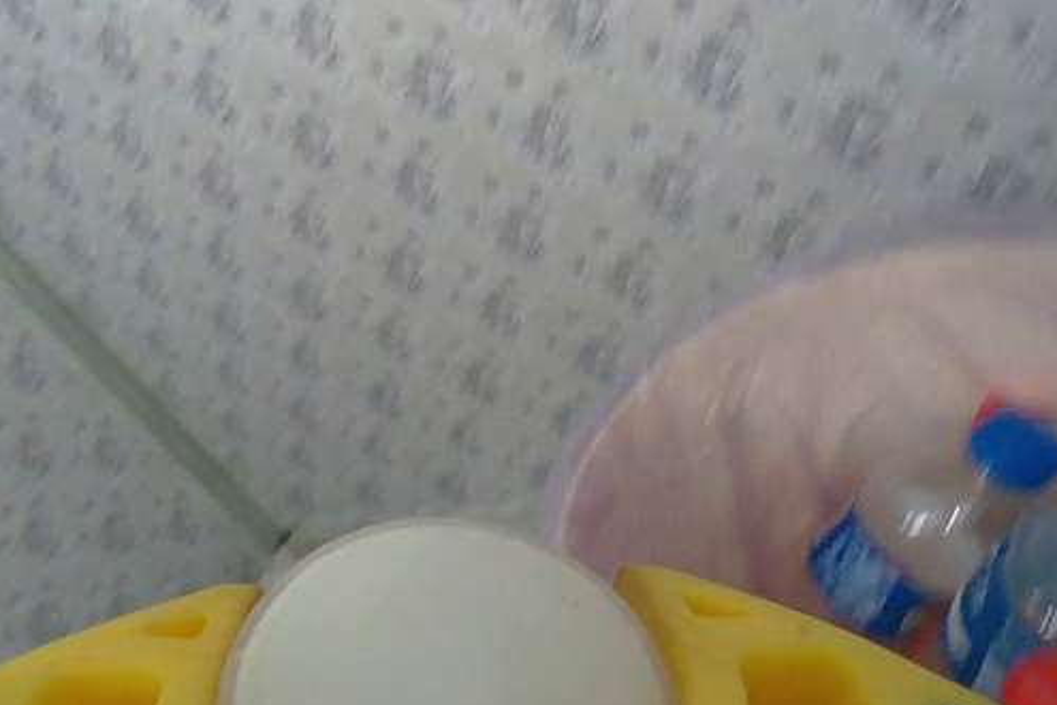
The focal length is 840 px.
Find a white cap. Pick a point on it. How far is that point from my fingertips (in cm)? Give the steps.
Where the fingertips would meet: at (437, 622), depth ≈ 9.3 cm
White cap: at (432, 669), depth ≈ 7.0 cm
Forward = object depth - fingertip depth = 7.0 - 9.3 = -2.3 cm
Right of the fingertips ≈ -0.1 cm
Down from the fingertips ≈ -0.5 cm
Total distance = √(forward² + right² + down²) = √((-2.3)² + (-0.1)² + (-0.5)²) = 2.4 cm
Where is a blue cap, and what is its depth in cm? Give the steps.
Pixel: (1019, 453)
Edge pixels: (999, 485), (1033, 418)
Size in pixels = √((1033 - 999)² + (485 - 418)²) = 75 px
True size ≈ 2.9 cm
Distance = focal length · true size / size in pixels = 840 · 2.9 / 75 = 32.5 cm
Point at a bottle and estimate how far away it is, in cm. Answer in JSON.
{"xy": [921, 524], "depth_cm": 34.2}
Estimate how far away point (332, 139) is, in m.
0.63
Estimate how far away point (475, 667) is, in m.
0.07
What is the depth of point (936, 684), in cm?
6.6
